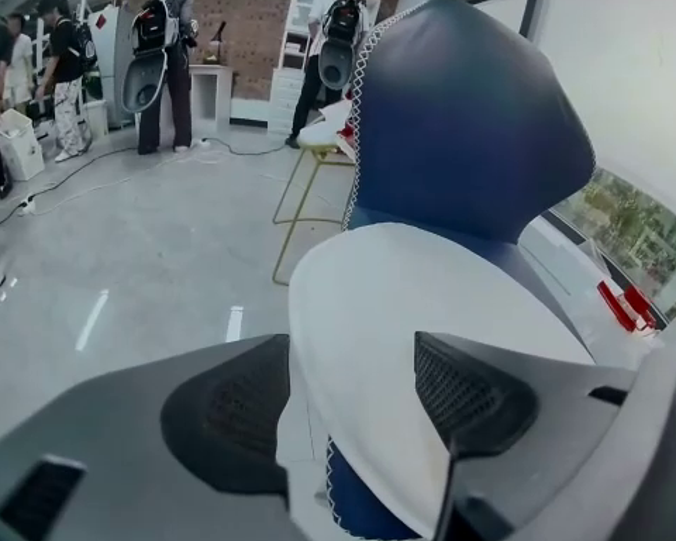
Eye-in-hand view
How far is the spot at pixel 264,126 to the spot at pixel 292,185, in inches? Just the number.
82.8

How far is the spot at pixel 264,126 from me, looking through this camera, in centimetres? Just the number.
260.7

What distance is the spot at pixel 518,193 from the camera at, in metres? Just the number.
0.287

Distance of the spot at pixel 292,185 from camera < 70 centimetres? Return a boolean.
False

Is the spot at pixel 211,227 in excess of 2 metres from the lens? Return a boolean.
False

